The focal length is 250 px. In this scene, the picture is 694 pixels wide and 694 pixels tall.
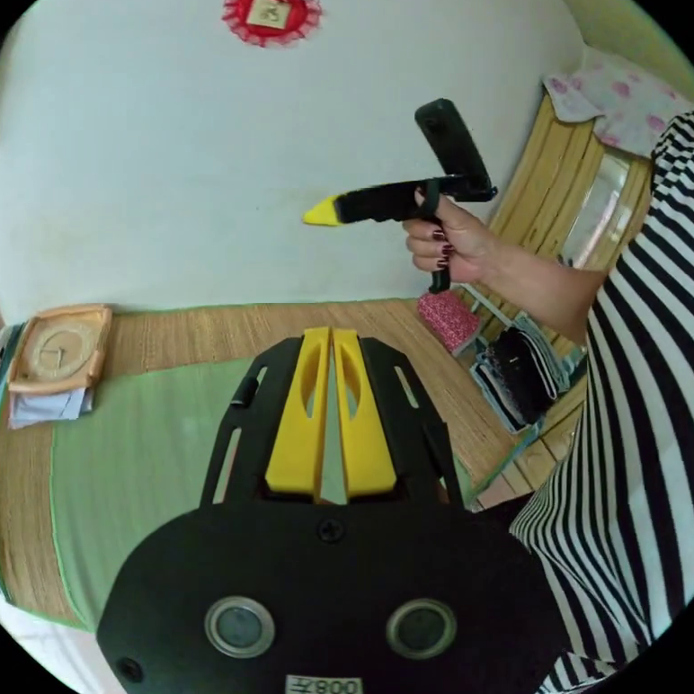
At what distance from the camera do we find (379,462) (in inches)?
2.72

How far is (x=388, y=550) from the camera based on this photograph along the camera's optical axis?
45 mm

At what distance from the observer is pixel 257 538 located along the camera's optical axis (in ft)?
0.147

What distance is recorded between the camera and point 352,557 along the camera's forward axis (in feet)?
0.143

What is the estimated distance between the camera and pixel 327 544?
4.6 cm

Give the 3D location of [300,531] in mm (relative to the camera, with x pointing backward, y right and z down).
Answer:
(-47, -10, 41)

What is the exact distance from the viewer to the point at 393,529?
1.92 inches

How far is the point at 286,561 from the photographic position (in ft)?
0.136

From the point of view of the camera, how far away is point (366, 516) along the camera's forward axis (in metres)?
0.051

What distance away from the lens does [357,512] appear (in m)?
0.052
